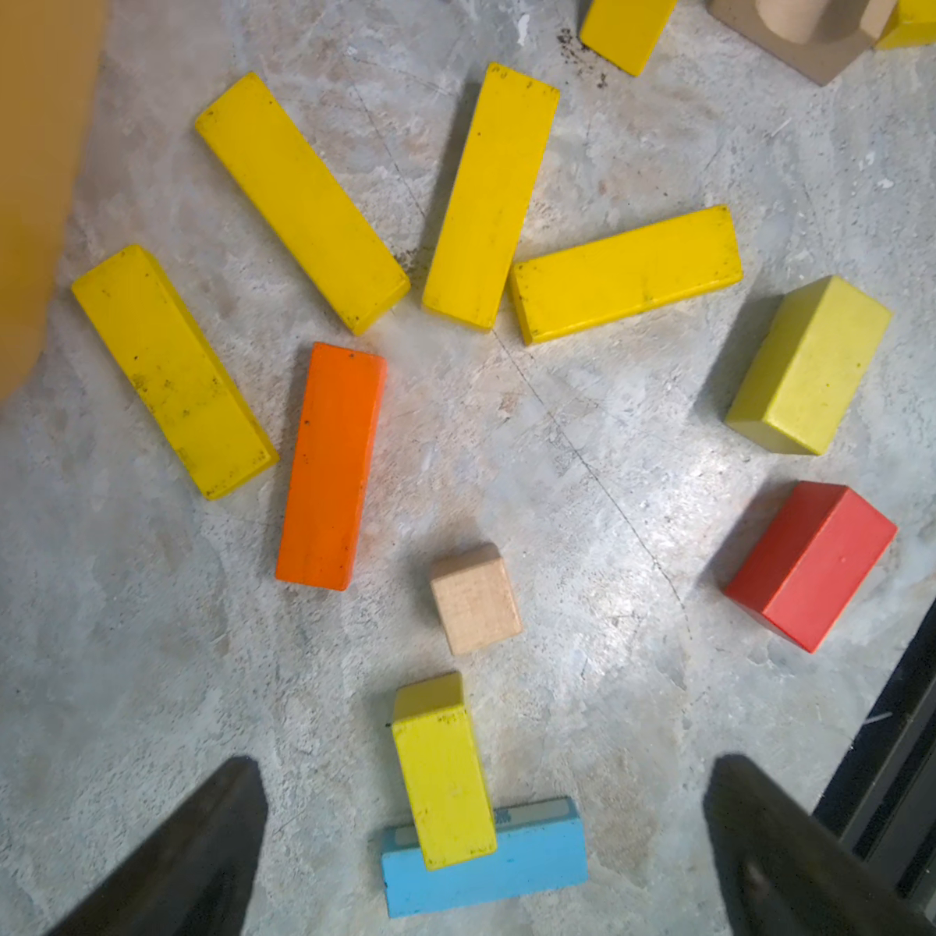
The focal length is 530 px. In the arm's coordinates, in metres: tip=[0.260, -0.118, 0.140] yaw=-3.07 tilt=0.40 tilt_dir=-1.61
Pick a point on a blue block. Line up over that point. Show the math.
Blue block: pixel (538, 859)
Going straight down, the gripper lands at: (473, 598)
Error right in the picture ≈ 0.026 m
Error up in the picture ≈ -0.108 m
Picture right, in the arm's axes = (cos(yaw), sin(yaw)) = (cos(-3.07), sin(-3.07)) = (-0.997, -0.072)
Picture up, in the arm's axes = (-sin(yaw), cos(yaw)) = (0.072, -0.997)
Move = error right × picture right + error up × picture up = 0.026 × (-0.997, -0.072) + (-0.108) × (0.072, -0.997) = (-0.034, 0.106) m
Target = tip + move = (0.260, -0.118) + (-0.034, 0.106) = (0.226, -0.012) m
Distance to move = √((-0.034)² + 0.106²) = 0.111 m
Lined up before moving (within 0.02 m)? 0.111 ≥ 0.02, so no
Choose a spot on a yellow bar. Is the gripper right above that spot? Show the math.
Yellow bar: pixel (647, 267)
Going straight down, the gripper lands at: (473, 598)
Error right in the picture ≈ 0.070 m
Error up in the picture ≈ 0.118 m
Picture right, in the arm's axes = (cos(yaw), sin(yaw)) = (cos(-3.07), sin(-3.07)) = (-0.997, -0.072)
Picture up, in the arm's axes = (-sin(yaw), cos(yaw)) = (0.072, -0.997)
Move = error right × picture right + error up × picture up = 0.070 × (-0.997, -0.072) + 0.118 × (0.072, -0.997) = (-0.061, -0.123) m
Target = tip + move = (0.260, -0.118) + (-0.061, -0.123) = (0.199, -0.241) m
Distance to move = √((-0.061)² + (-0.123)²) = 0.137 m
Lined up (within 0.02 m)? 0.137 ≥ 0.02, so no
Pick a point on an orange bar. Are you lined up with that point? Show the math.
Orange bar: pixel (346, 375)
Going straight down, the gripper lands at: (473, 598)
Error right in the picture ≈ -0.048 m
Error up in the picture ≈ 0.079 m
Picture right, in the arm's axes = (cos(yaw), sin(yaw)) = (cos(-3.07), sin(-3.07)) = (-0.997, -0.072)
Picture up, in the arm's axes = (-sin(yaw), cos(yaw)) = (0.072, -0.997)
Move = error right × picture right + error up × picture up = -0.048 × (-0.997, -0.072) + 0.079 × (0.072, -0.997) = (0.054, -0.075) m
Target = tip + move = (0.260, -0.118) + (0.054, -0.075) = (0.314, -0.193) m
Distance to move = √(0.054² + (-0.075)²) = 0.092 m
Lined up (within 0.02 m)? 0.092 ≥ 0.02, so no
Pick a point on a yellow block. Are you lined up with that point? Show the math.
Yellow block: pixel (247, 128)
Going straight down, the gripper lands at: (473, 598)
Error right in the picture ≈ -0.083 m
Error up in the picture ≈ 0.163 m
Picture right, in the arm's axes = (cos(yaw), sin(yaw)) = (cos(-3.07), sin(-3.07)) = (-0.997, -0.072)
Picture up, in the arm's axes = (-sin(yaw), cos(yaw)) = (0.072, -0.997)
Move = error right × picture right + error up × picture up = -0.083 × (-0.997, -0.072) + 0.163 × (0.072, -0.997) = (0.094, -0.157) m
Target = tip + move = (0.260, -0.118) + (0.094, -0.157) = (0.354, -0.275) m
Distance to move = √(0.094² + (-0.157)²) = 0.183 m
Lined up (within 0.02 m)? 0.183 ≥ 0.02, so no
